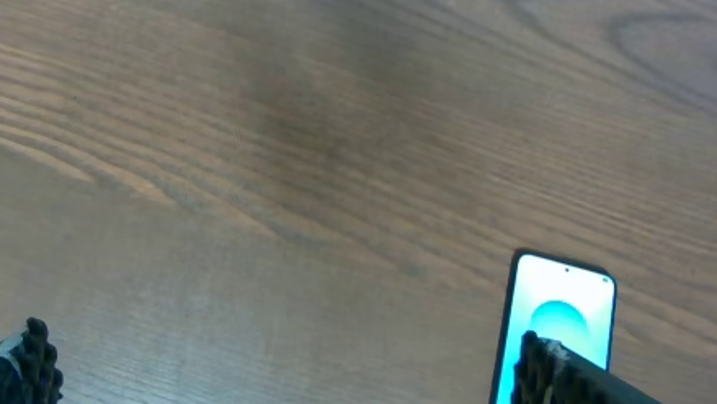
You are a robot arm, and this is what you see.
The phone at x=559, y=305: how far in front of the fingers, along the direction the hand points, in mm? Tell me briefly. 225 mm in the pointing direction.
To get my fingers lined up with the phone at x=559, y=305, which way and how far do I move sideways, in mm? Tell me briefly. Roughly 189 mm right.
